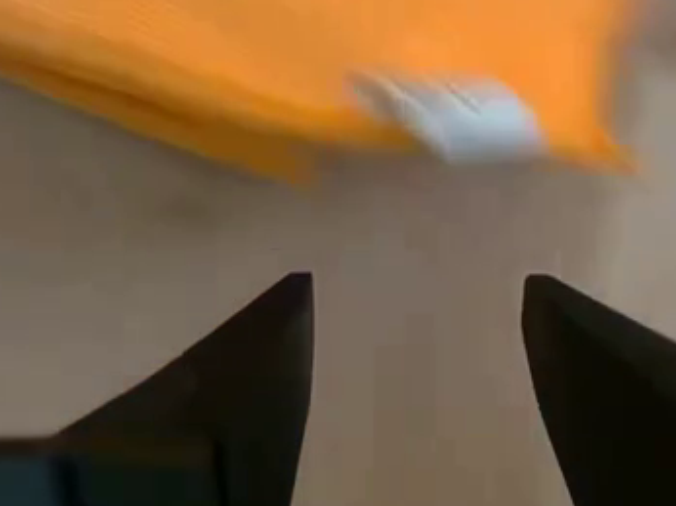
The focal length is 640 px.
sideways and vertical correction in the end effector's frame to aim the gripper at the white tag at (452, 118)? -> Right by 0.4 cm, up by 2.7 cm.
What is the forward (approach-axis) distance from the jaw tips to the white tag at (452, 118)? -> 2.1 cm.
